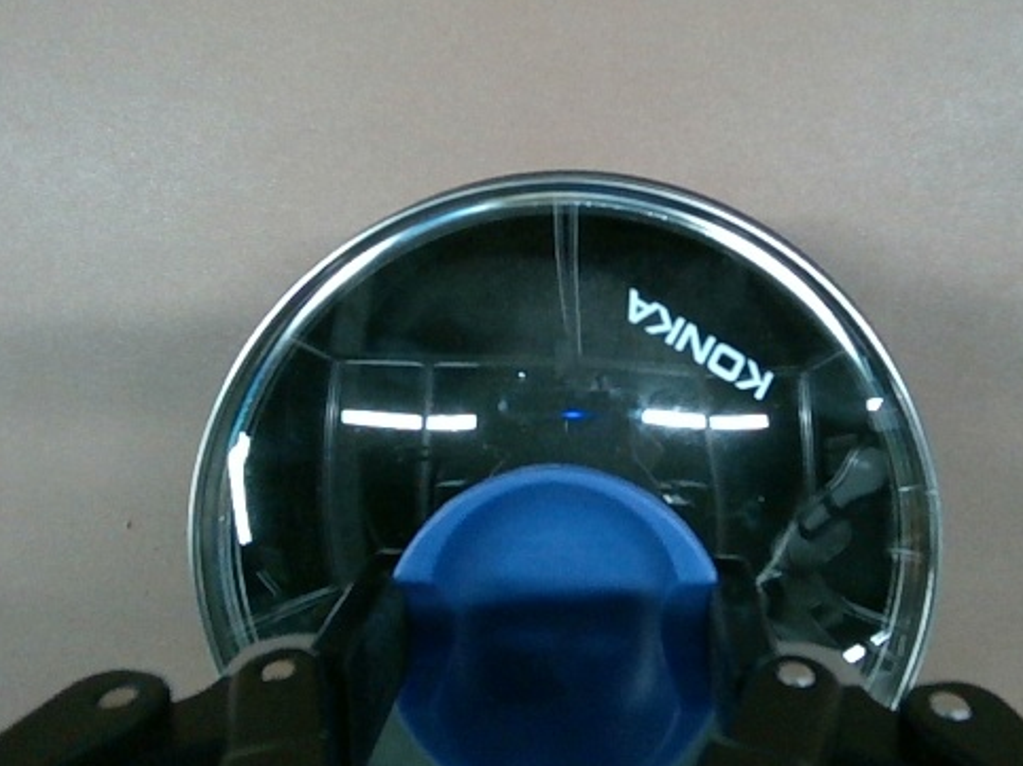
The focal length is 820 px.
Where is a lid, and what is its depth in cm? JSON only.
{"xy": [606, 324], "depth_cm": 18.0}
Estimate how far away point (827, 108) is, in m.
0.26
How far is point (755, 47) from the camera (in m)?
0.26
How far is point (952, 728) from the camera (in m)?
0.10
